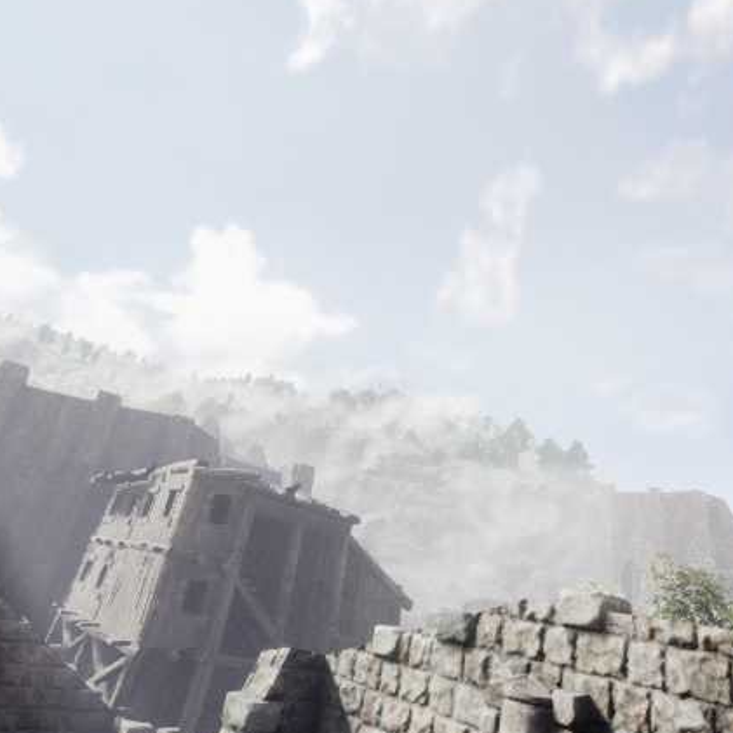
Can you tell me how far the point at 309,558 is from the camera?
79.0 ft

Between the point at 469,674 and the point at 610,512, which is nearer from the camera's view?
the point at 469,674

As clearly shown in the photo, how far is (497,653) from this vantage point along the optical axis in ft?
25.9

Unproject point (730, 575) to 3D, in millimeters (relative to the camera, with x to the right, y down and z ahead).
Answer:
(33751, 19345, 50620)

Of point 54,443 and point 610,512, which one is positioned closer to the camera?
point 54,443

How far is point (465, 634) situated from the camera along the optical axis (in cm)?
832

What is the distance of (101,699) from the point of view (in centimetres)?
1805

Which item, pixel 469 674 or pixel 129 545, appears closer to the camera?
pixel 469 674

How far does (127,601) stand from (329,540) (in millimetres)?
8333

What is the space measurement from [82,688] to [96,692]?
1.26 feet

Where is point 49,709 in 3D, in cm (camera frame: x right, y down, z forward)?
(-829, 904, 1560)

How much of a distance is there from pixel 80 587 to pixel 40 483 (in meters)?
9.61

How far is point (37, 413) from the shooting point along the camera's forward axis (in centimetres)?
3173

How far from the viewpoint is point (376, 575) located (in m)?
25.9

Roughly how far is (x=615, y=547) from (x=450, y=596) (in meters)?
28.6

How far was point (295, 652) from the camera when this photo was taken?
10202 mm

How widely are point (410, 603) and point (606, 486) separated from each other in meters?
44.7

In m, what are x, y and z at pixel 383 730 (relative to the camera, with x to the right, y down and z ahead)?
(0.30, 5.66, 8.92)

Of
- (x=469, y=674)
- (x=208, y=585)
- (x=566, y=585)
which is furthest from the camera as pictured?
(x=566, y=585)

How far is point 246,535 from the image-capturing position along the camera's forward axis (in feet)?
66.3

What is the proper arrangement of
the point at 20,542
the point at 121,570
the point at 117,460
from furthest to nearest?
the point at 117,460 → the point at 20,542 → the point at 121,570

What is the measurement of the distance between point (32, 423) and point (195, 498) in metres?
17.2

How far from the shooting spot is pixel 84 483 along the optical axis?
31.5m
